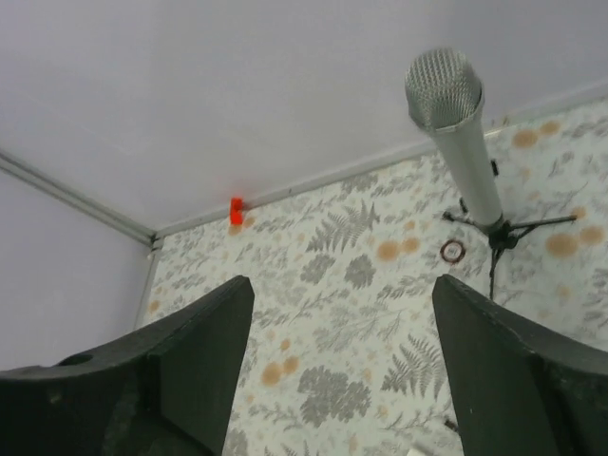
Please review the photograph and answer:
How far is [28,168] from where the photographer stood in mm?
914

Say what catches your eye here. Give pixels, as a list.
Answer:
- remote (423, 448)

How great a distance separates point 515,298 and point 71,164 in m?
0.88

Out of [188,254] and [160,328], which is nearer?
[160,328]

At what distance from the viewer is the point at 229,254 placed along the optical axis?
0.91m

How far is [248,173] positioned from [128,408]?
2.727ft

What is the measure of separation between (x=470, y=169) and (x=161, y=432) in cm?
28.1

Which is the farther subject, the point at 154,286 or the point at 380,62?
the point at 154,286

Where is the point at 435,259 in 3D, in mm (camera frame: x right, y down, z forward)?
(208, 50, 632)

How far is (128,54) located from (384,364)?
606 millimetres

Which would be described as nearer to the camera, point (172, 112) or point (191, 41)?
point (191, 41)

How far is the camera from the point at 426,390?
0.55 m

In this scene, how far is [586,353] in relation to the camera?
2.80 inches

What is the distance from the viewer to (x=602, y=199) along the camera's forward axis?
1.743 feet

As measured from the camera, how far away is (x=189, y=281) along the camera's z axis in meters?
0.94

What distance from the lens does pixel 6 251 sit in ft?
2.83

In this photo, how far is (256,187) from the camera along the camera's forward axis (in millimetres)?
925

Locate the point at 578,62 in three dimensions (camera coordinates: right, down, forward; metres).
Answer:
(0.422, -0.256, 0.592)
